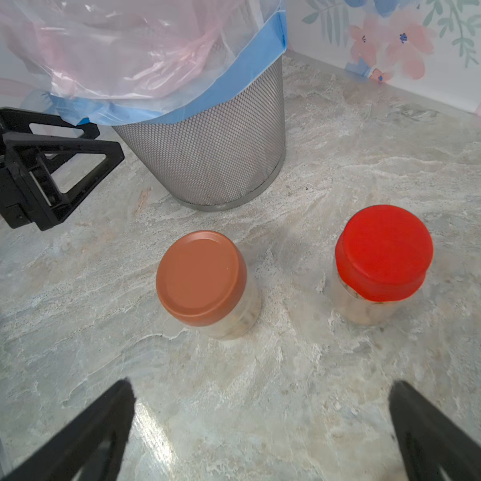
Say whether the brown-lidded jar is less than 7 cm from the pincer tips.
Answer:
no
